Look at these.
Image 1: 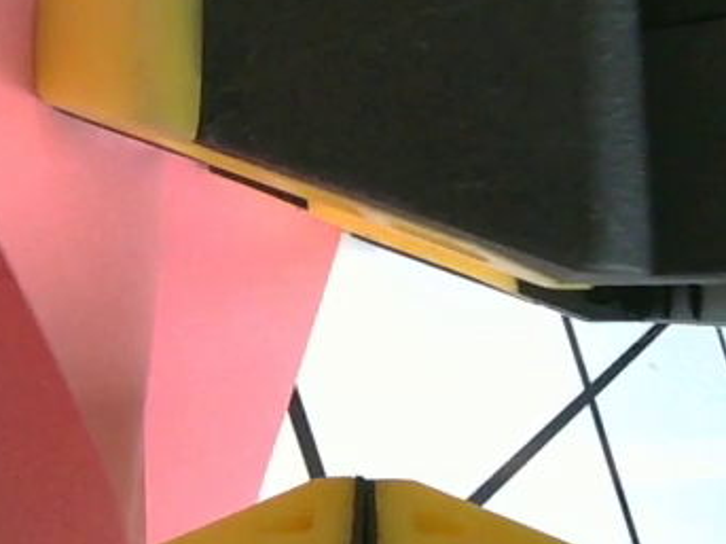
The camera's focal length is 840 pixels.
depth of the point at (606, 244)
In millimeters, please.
The camera sees the point at (606, 244) at a depth of 61 millimetres.
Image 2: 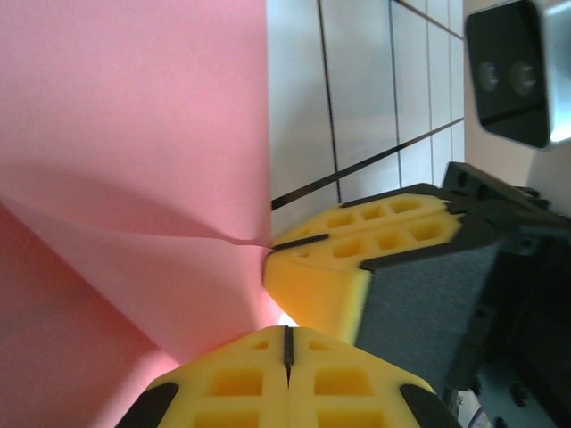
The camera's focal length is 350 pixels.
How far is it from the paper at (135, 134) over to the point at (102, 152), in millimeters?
The distance of the paper at (135, 134) from the point at (102, 152) is about 10 millimetres.
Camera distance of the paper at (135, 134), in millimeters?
Measured from the camera, the paper at (135, 134) is 88 millimetres away.
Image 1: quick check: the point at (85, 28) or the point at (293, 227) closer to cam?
Between the point at (85, 28) and the point at (293, 227), the one closer to the camera is the point at (85, 28).
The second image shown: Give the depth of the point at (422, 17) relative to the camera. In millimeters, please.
The point at (422, 17) sits 298 millimetres from the camera.
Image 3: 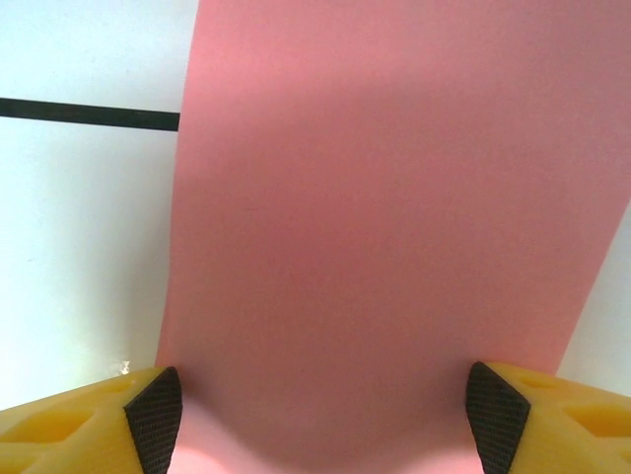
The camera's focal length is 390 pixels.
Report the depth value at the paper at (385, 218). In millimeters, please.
The paper at (385, 218) lies at roughly 86 millimetres from the camera.
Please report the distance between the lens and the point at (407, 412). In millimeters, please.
The image puts the point at (407, 412) at a depth of 95 millimetres.
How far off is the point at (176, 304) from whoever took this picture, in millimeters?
The point at (176, 304) appears at a camera distance of 91 millimetres.
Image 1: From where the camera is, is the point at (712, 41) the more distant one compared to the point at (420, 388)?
No.
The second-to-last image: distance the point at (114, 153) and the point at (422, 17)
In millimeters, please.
The distance separating the point at (114, 153) and the point at (422, 17) is roughly 308 millimetres.
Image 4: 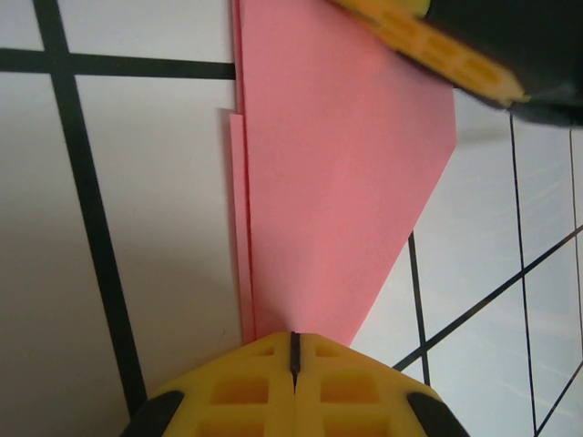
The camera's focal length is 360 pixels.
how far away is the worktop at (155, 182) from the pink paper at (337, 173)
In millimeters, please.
In the real scene, the pink paper at (337, 173) and the worktop at (155, 182) are separated by 54 millimetres, point to point.
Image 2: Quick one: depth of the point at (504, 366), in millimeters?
The scene depth at the point at (504, 366) is 110 millimetres.
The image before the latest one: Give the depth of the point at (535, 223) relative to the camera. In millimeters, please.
By my estimate, the point at (535, 223) is 86 millimetres from the camera.
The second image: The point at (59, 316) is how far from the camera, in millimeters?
From the lens, the point at (59, 316) is about 75 millimetres away.
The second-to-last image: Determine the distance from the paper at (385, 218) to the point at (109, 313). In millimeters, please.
The 3D distance between the paper at (385, 218) and the point at (109, 313) comes to 69 millimetres.
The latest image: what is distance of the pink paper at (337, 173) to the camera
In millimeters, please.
The pink paper at (337, 173) lies at roughly 108 millimetres from the camera.
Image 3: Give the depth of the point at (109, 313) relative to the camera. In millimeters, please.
The camera's distance to the point at (109, 313) comes out to 92 millimetres.
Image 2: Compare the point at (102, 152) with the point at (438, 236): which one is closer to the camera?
Of the point at (102, 152) and the point at (438, 236), the lower depth value goes to the point at (102, 152).
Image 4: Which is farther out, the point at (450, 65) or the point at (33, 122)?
Ranking the point at (450, 65) and the point at (33, 122) by depth, the farther comes out as the point at (450, 65).
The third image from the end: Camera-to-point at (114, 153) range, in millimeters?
The point at (114, 153) appears at a camera distance of 84 millimetres.
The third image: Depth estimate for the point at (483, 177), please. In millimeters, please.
The point at (483, 177) has a depth from the camera of 84 millimetres.
